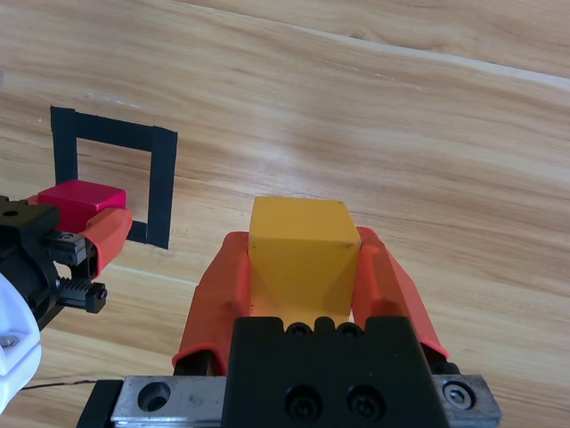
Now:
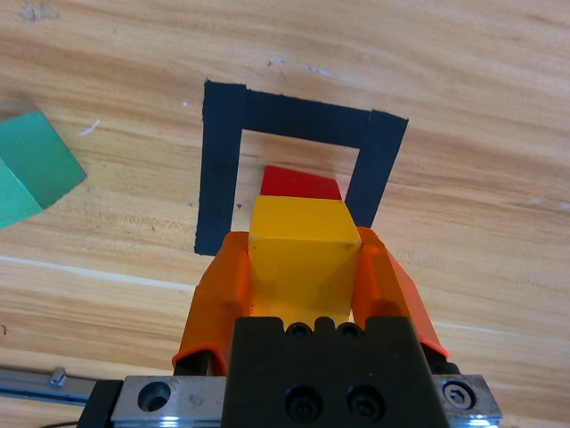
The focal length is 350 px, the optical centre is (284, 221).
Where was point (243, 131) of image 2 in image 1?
[77, 138]
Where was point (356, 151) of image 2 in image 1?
[150, 153]
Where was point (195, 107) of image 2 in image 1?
[46, 122]
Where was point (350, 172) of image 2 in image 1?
[148, 168]
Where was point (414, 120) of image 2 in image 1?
[181, 133]
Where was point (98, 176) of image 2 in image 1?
out of view
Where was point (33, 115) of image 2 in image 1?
out of view
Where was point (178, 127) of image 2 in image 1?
[37, 135]
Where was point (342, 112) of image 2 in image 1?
[135, 127]
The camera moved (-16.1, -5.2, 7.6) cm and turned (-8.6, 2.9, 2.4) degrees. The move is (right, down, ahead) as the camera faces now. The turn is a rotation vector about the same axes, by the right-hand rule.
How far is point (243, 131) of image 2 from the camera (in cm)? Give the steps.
Same point in image 1: (77, 138)
Lens distortion: small
Corrected for the turn = (77, 138) rotated by (8.6, -2.9, -2.4) degrees = (37, 86)
Shift in x = 37 - 243 = -206 px
Pixels from centre = 37 - 284 = -247 px
Depth = (focal length × move right - pixels from centre × move ahead) / shift = (350 × (-16.1) - (-247) × 7.6) / (-206) = (-5635 - (-1877.2)) / (-206) = -3757.8 / (-206) = 18.2 cm
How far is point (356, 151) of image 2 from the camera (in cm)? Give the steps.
Same point in image 1: (150, 153)
Lens distortion: small
Corrected for the turn = (150, 153) rotated by (8.6, -2.9, -2.4) degrees = (119, 101)
Shift in x = 119 - 356 = -237 px
Pixels from centre = 119 - 284 = -165 px
Depth = (focal length × move right - pixels from centre × move ahead) / shift = (350 × (-16.1) - (-165) × 7.6) / (-237) = (-5635 - (-1254)) / (-237) = -4381 / (-237) = 18.5 cm
